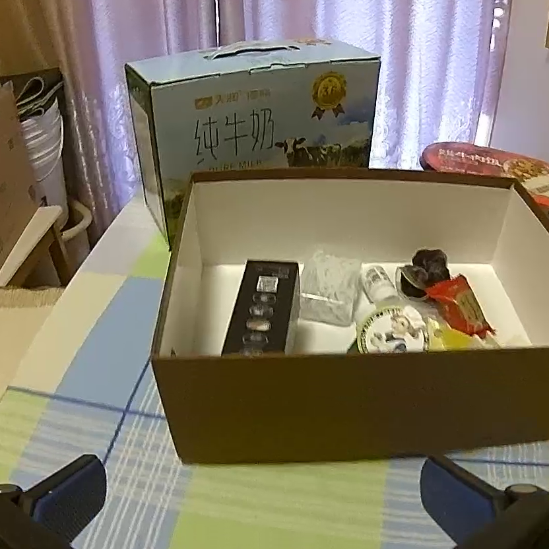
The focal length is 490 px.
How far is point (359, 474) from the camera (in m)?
0.354
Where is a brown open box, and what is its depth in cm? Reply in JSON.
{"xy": [377, 402], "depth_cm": 30.9}
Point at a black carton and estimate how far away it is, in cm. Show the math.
Location: (264, 313)
Edge pixels: (235, 304), (296, 317)
Apparent size = √((296 - 235)² + (317 - 304)²) = 62 px
Actual size ≈ 4.6 cm
Depth = focal length × actual size / apparent size = 490 × 4.6 / 62 = 36.4 cm
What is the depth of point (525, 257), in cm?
43.7
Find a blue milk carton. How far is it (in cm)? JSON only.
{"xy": [261, 119], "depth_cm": 47.7}
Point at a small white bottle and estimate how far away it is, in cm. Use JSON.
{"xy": [377, 284], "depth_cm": 49.3}
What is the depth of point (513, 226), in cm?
45.7
